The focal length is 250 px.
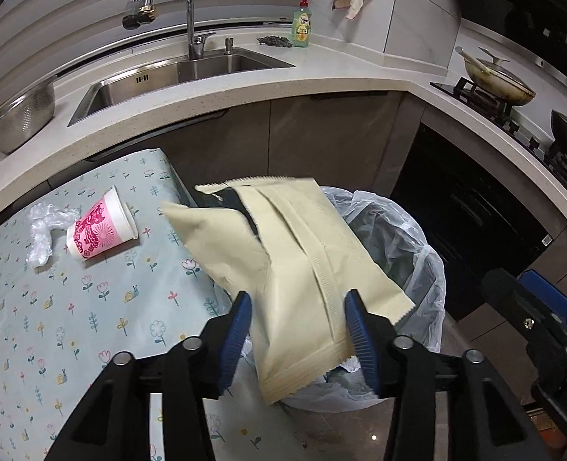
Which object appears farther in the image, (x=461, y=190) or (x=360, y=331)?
(x=461, y=190)

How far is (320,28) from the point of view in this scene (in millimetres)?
834

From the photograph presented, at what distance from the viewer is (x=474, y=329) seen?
757 mm

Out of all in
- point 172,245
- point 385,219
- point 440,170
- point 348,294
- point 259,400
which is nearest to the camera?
point 348,294

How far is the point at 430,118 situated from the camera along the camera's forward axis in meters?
0.647

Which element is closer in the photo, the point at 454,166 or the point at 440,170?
the point at 454,166

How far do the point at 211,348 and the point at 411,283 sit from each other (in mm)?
273

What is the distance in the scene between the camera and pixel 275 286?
11.3 centimetres

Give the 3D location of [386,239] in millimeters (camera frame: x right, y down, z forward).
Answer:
(135, 11, 311)

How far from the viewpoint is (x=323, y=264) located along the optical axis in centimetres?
12.2

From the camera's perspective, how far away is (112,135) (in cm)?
34.3

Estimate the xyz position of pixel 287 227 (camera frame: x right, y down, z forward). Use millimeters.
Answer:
(2, -2, 131)

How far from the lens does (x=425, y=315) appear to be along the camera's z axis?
23.5cm

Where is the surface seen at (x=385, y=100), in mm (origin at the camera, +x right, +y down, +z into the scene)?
(320, -415, 671)

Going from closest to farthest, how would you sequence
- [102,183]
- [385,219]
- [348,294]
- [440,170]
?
[348,294] → [385,219] → [102,183] → [440,170]

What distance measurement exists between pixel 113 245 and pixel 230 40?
0.824 m

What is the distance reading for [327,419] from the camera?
2.270 feet

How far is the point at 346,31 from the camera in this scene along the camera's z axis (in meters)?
0.738

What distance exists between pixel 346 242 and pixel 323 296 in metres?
0.035

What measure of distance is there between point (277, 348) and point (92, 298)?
0.231 metres

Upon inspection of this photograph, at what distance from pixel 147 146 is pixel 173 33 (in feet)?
2.225

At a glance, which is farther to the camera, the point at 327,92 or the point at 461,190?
the point at 461,190

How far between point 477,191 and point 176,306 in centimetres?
83.3
